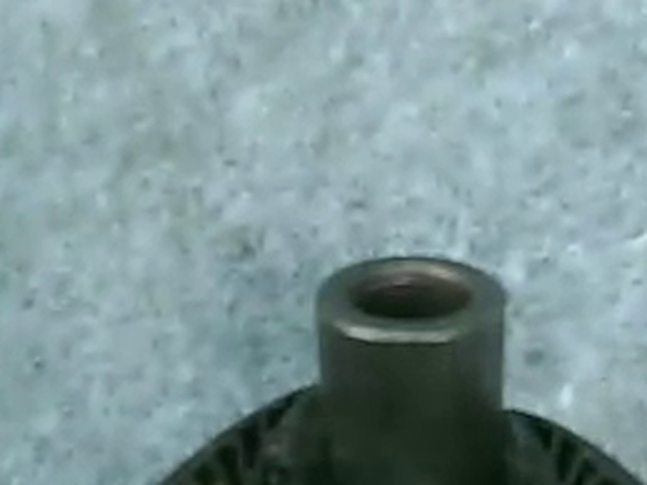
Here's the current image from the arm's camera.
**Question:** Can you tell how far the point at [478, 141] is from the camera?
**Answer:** 14.1 centimetres

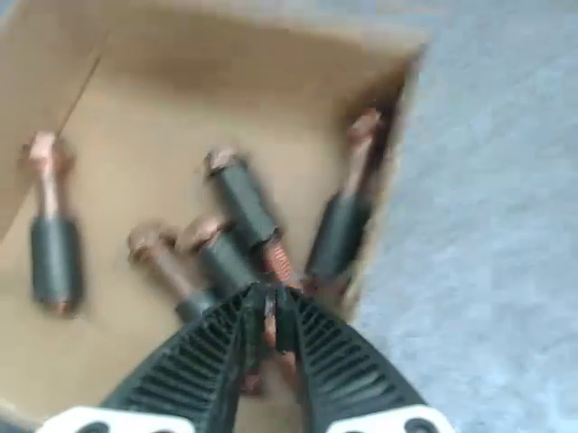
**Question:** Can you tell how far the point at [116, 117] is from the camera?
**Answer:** 19.0 centimetres

